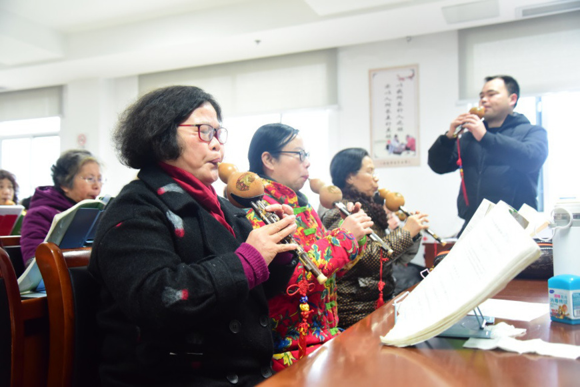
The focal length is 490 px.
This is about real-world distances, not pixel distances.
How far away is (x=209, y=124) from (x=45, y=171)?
6.20 meters

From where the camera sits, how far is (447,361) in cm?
73

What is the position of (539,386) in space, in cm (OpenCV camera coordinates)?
(32, 25, 62)

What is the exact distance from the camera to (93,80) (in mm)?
5980

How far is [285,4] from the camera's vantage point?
450 centimetres

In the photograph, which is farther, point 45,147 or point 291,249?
point 45,147

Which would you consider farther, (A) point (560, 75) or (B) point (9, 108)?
(B) point (9, 108)

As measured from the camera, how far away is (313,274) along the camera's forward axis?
1207 mm

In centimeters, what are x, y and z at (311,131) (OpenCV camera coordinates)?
(23, -67, 525)

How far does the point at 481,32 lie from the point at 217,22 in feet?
8.26

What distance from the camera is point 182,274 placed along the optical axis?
3.13 feet

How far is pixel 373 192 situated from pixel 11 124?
5.99 m

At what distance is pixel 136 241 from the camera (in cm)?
97

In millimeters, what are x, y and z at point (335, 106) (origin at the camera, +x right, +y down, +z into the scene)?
(472, -902, 5012)

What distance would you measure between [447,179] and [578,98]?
4.22 feet

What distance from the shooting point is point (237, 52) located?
5.18m

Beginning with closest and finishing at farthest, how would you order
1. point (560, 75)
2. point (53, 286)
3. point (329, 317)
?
point (53, 286) → point (329, 317) → point (560, 75)

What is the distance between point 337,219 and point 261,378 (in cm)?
124

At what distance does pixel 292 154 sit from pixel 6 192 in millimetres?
3957

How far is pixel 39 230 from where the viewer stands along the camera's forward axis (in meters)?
2.42

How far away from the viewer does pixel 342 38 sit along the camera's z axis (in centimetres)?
472

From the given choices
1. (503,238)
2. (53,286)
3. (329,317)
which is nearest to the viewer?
(503,238)

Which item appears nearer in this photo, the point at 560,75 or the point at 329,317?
the point at 329,317
